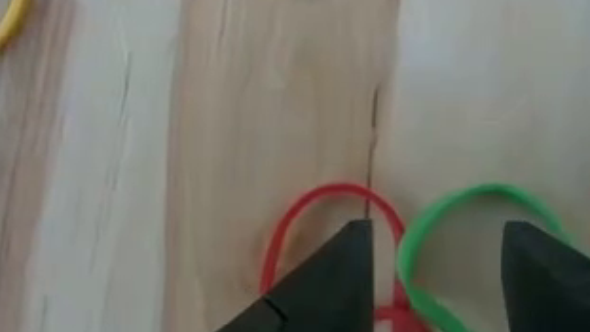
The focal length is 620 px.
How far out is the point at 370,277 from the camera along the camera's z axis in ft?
0.292

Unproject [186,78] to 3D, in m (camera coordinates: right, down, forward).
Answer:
(-0.021, -0.017, 0.124)

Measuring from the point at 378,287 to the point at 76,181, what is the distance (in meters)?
0.063

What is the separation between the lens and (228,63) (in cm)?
12.3

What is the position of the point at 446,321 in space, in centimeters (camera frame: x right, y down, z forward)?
(3.0, 3.1, 12.0)

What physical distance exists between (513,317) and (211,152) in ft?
0.212

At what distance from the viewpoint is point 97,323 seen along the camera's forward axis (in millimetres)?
128

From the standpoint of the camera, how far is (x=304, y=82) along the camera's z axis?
0.400 feet

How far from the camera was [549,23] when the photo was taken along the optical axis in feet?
0.383

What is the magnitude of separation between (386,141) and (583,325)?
5.9 cm

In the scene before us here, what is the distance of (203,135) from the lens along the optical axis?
0.125 m

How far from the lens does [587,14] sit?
0.116m

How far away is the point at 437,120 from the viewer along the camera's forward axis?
12.0 centimetres

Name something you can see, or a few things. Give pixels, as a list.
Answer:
- green band [441, 249]

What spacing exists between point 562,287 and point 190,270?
74 millimetres
